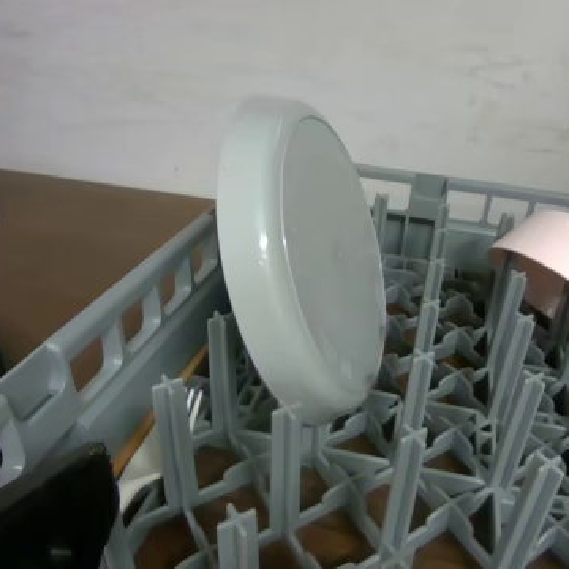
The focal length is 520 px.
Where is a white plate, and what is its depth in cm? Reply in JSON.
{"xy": [296, 234], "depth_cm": 22.9}
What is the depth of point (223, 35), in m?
0.56
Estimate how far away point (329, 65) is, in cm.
55.9
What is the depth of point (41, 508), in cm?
7.3
